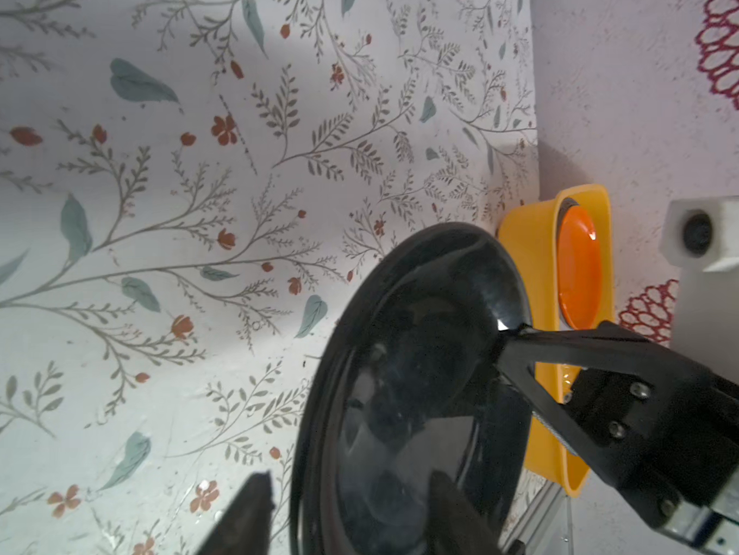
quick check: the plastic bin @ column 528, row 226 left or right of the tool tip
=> The plastic bin @ column 528, row 226? right.
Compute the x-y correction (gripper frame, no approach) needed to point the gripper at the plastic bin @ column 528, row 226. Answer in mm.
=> It's 212 millimeters right and 42 millimeters down.
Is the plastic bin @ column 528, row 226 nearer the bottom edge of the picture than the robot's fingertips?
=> No.
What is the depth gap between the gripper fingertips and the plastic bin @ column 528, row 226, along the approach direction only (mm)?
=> Approx. 334 millimeters.
